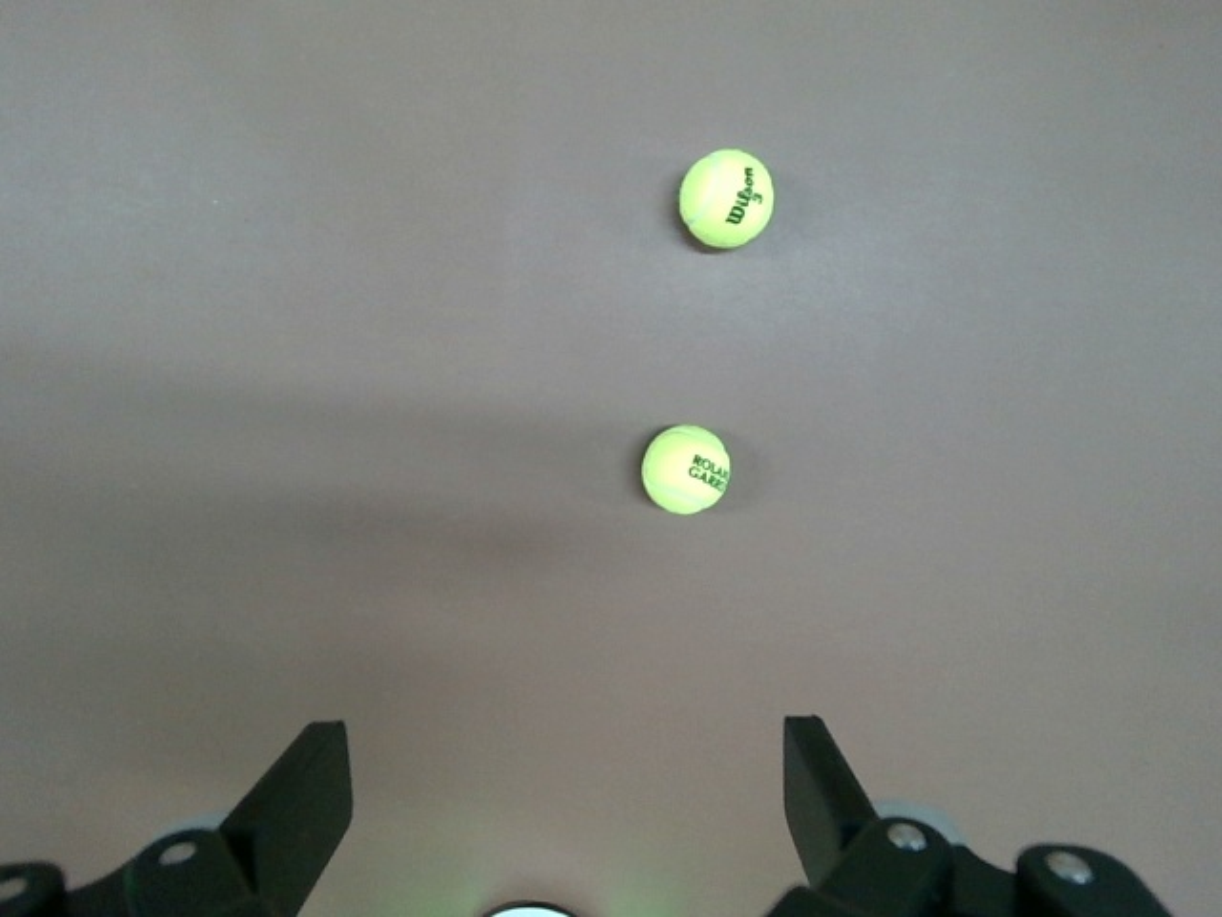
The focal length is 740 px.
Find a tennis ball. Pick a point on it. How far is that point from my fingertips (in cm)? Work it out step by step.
Where the fingertips would meet: pixel (566, 730), depth ~ 16.4 cm
Tennis ball: pixel (728, 186), depth ~ 51.5 cm
Forward = object depth - fingertip depth = 51.5 - 16.4 = 35.1 cm
Right of the fingertips ~ 9.0 cm
Down from the fingertips ~ -25.2 cm
Straight-line distance = sqrt(forward**2 + right**2 + down**2) = sqrt(35.1**2 + 9.0**2 + (-25.2)**2) = 44.1 cm
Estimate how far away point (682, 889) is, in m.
0.69
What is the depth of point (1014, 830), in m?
0.67
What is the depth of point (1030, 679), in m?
0.64
